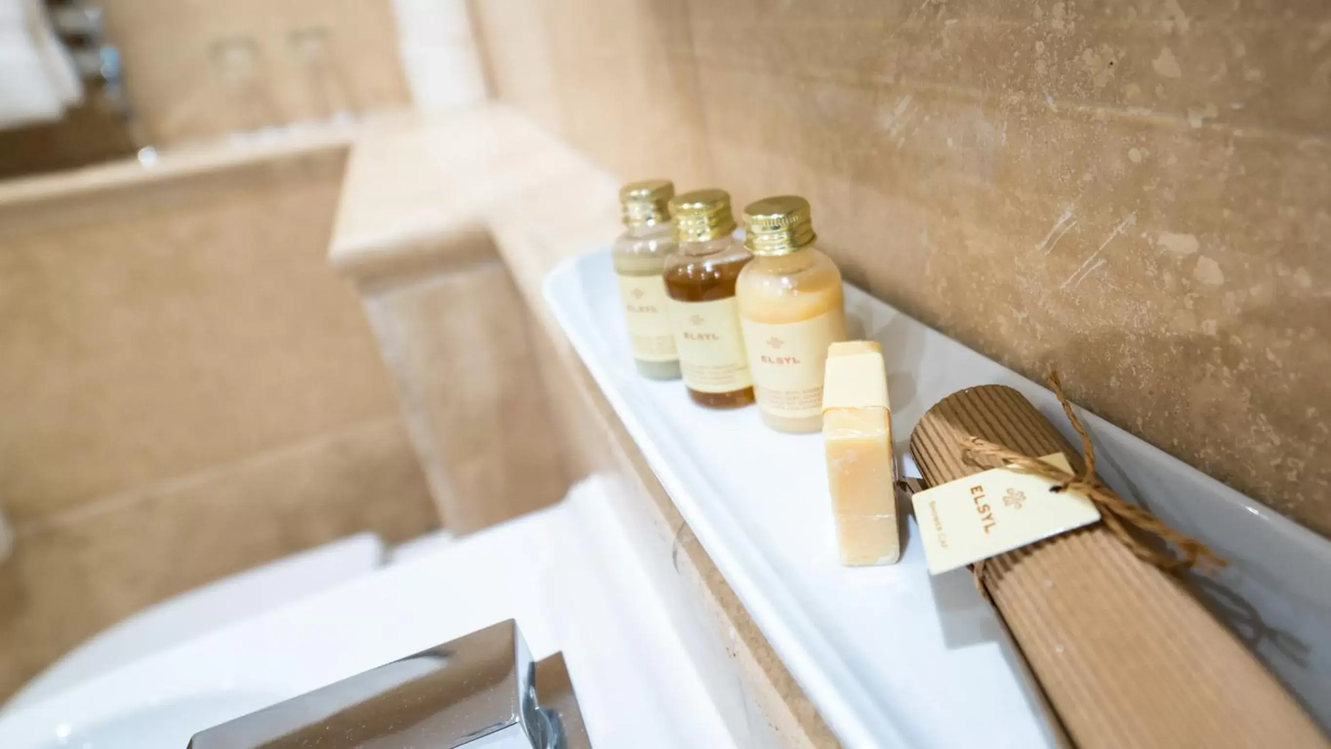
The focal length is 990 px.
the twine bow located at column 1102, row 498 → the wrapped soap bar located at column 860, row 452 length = 58 mm
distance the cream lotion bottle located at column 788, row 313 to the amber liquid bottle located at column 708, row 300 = 44 mm
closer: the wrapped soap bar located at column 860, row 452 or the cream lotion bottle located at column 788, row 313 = The wrapped soap bar
